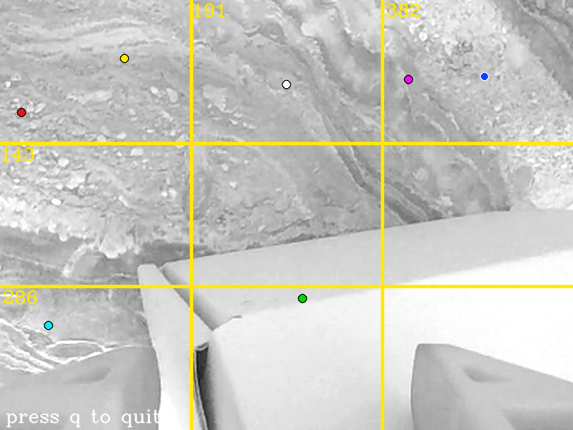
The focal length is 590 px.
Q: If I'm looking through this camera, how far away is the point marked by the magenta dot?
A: 0.237 m.
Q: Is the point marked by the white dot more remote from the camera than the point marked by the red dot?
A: Yes.
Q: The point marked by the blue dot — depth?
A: 0.248 m.
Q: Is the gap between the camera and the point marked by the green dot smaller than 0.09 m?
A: No.
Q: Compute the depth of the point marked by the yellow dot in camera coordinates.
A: 0.200 m.
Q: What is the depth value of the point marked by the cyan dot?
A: 0.194 m.
